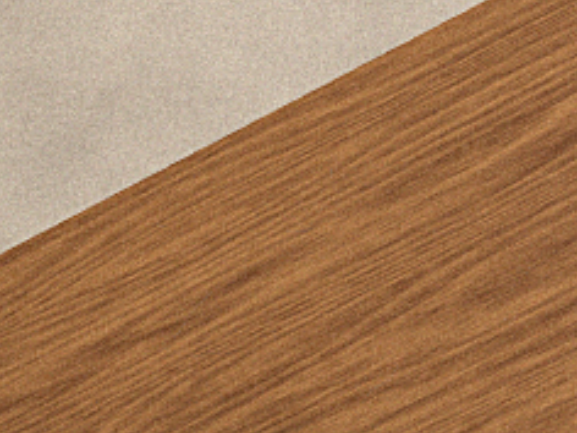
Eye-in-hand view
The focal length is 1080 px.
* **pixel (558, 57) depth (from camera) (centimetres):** 37
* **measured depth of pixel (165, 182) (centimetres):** 38
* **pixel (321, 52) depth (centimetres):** 38
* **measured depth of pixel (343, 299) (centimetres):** 36
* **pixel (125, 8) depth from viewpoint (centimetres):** 39
